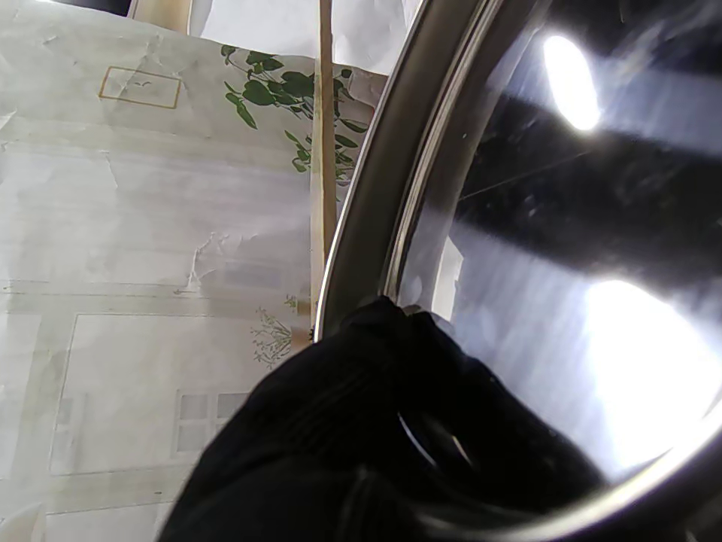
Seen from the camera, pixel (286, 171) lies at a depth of 84.5 cm.
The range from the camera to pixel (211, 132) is 83.8 cm.
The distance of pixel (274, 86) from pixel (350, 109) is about 17.2 cm.
